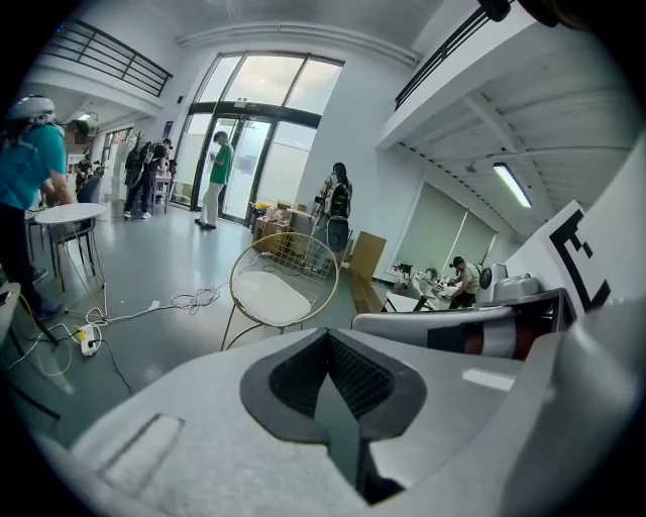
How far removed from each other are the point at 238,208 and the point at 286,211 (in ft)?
4.75

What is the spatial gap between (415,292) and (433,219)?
1.74 meters

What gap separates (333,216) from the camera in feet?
5.94

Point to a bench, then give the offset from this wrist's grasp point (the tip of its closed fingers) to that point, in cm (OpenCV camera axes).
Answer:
[364,294], offset (59.4, 51.5, 211.8)

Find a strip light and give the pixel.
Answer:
[513, 186]

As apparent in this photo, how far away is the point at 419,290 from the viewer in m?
2.49

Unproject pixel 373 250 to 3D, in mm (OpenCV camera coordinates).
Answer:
(999, -119, 3030)

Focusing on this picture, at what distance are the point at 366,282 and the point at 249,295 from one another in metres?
2.40

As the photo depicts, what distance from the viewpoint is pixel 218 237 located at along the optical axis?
7.074 ft

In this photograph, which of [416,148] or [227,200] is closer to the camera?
[416,148]

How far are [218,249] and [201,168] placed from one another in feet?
8.42

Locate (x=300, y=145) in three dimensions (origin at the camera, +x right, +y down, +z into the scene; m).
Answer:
(-0.510, -2.295, 2.735)

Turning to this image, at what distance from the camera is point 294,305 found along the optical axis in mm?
664

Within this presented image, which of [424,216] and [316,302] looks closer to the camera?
[316,302]

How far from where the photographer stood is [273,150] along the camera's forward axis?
9.013 feet

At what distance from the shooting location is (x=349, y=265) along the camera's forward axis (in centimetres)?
308.8

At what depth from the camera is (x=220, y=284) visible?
1253 mm

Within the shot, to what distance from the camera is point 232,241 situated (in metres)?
2.21
